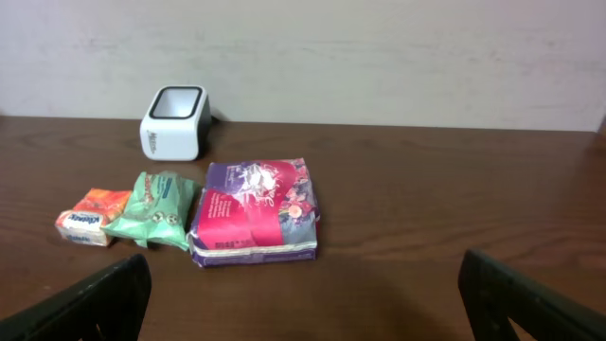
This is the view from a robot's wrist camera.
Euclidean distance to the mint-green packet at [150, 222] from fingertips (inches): 10.5
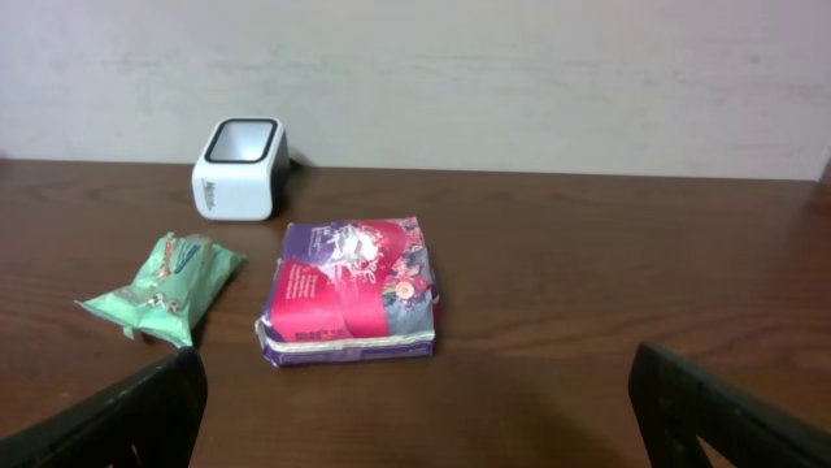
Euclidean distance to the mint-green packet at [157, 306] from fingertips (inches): 11.3
